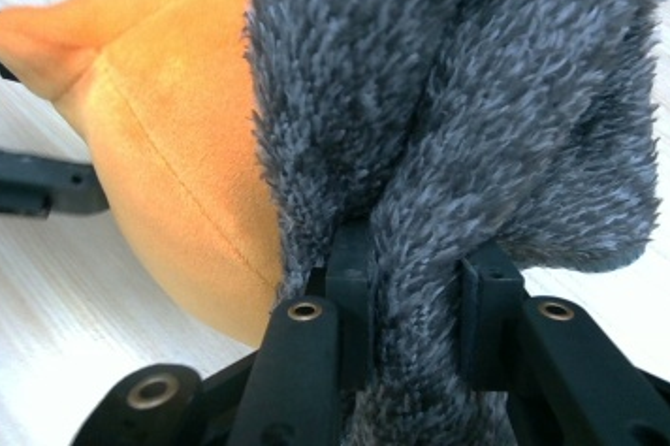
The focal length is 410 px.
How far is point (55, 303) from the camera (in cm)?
18.4
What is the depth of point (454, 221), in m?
0.080
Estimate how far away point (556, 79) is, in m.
0.075
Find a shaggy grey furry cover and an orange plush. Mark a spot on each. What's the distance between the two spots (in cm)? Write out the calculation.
Shaggy grey furry cover: at (454, 121), depth ≈ 7.8 cm
Orange plush: at (134, 61), depth ≈ 10.4 cm
Offset in the image plane ≈ 7.9 cm
Depth offset = 10.4 - 7.8 = 2.6 cm
Straight-line distance = √(offset in the image plane² + depth offset²) = √(7.9² + 2.6²) = 8.3 cm
